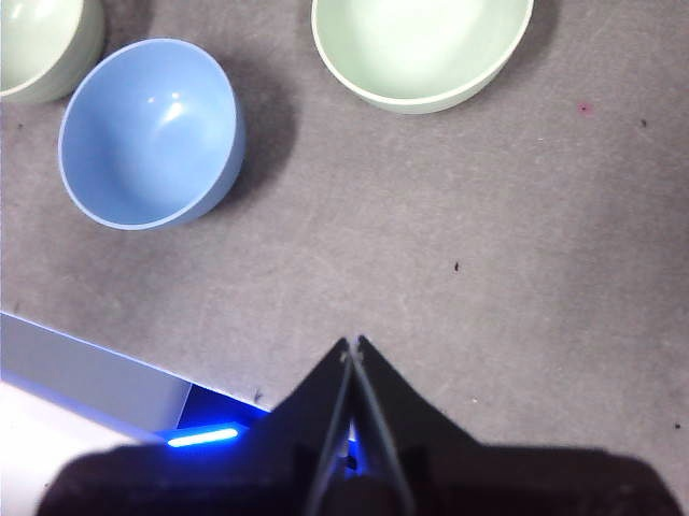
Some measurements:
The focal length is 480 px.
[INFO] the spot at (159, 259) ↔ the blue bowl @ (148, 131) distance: 105 mm
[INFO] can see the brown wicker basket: no
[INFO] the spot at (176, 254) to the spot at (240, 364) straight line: 101 mm
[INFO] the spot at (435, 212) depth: 335 mm
